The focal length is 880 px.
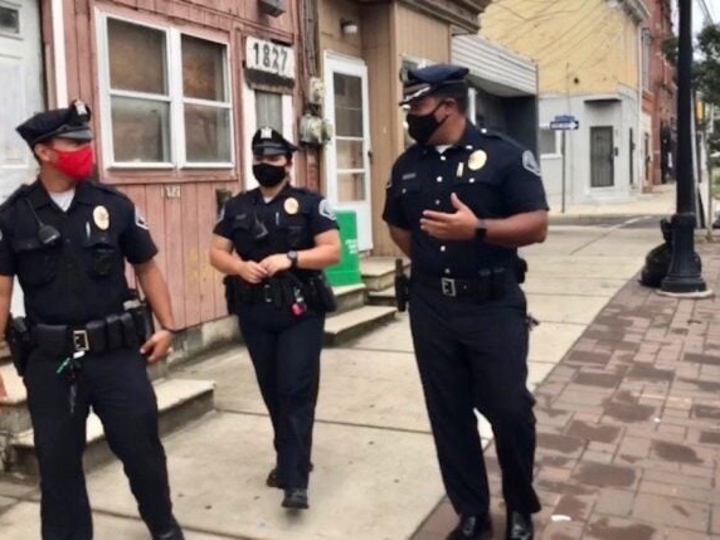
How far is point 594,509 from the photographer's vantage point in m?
4.09

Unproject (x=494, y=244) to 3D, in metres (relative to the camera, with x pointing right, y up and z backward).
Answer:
(0.52, 0.10, -3.41)

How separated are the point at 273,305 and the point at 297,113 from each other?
16.5 ft

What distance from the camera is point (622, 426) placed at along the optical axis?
5.33 metres

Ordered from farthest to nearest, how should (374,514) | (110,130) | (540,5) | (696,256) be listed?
1. (540,5)
2. (696,256)
3. (110,130)
4. (374,514)

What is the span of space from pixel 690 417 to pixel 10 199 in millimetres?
4221

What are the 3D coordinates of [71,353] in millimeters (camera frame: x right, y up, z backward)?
(-1039, -299, -3153)

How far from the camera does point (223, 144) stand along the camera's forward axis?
7.57m

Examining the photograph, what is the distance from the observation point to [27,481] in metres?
4.48

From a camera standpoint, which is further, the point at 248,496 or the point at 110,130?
the point at 110,130

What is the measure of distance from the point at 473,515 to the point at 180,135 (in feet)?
14.0

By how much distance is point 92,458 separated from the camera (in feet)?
15.3

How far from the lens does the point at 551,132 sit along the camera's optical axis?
1158 inches

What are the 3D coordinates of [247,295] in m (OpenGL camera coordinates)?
(-0.52, -0.12, -4.07)

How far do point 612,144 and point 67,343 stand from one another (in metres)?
27.8

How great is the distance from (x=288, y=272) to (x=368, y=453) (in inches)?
54.4

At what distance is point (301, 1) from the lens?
345 inches

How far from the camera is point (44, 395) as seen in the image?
3.20m

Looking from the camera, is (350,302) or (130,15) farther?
(350,302)

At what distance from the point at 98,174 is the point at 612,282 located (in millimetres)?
7144

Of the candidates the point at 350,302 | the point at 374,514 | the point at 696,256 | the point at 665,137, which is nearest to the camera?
the point at 374,514

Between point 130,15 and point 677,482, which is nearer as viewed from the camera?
point 677,482

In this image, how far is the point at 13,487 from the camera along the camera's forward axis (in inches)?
174
